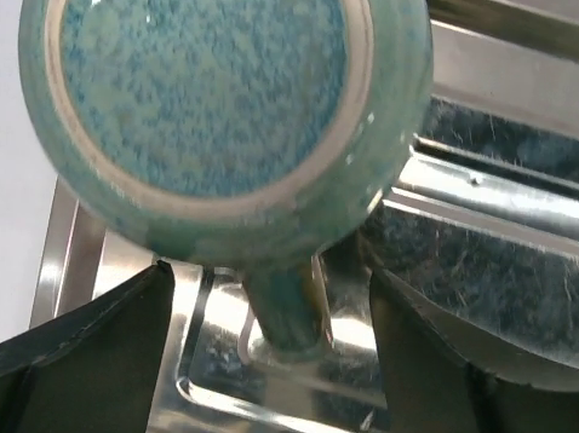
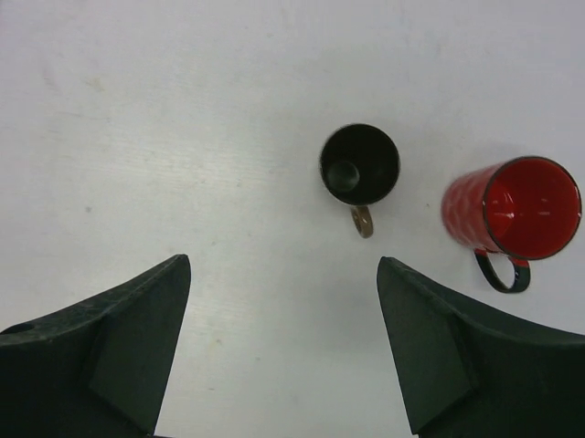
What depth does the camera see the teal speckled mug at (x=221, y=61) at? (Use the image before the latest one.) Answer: The depth is 10.3cm.
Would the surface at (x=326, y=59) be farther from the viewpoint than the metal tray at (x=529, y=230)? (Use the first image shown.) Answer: No.
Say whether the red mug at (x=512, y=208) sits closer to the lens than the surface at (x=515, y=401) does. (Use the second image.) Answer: No.
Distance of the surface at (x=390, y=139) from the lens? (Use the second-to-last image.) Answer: That's 10.7cm.
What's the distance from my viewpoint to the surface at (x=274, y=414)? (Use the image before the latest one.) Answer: Roughly 20.6cm.
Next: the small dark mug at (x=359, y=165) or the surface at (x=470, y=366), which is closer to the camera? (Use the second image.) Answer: It looks like the surface at (x=470, y=366) is nearer.
